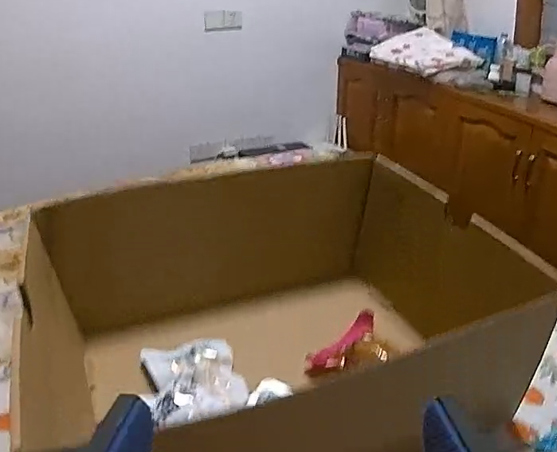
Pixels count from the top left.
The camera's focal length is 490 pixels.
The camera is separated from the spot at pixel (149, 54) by 1.93 m.
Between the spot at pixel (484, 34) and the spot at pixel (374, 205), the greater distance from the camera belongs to the spot at pixel (484, 34).
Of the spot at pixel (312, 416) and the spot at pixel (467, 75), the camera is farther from the spot at pixel (467, 75).
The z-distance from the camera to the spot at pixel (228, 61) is 2.10 m.
